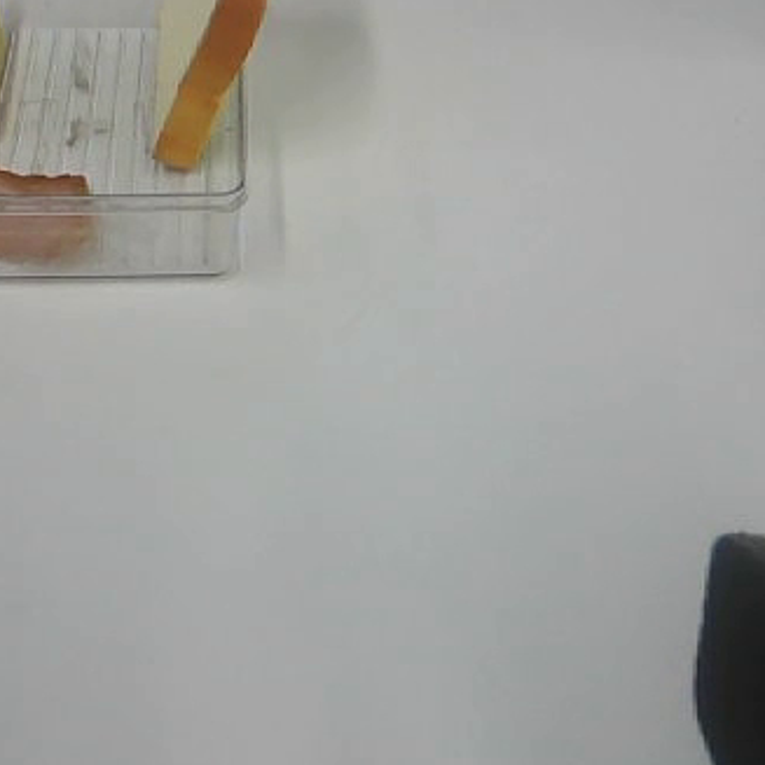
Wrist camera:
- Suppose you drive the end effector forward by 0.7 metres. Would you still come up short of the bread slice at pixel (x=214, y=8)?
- no
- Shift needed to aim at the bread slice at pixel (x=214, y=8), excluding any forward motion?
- left 0.006 metres / up 0.025 metres
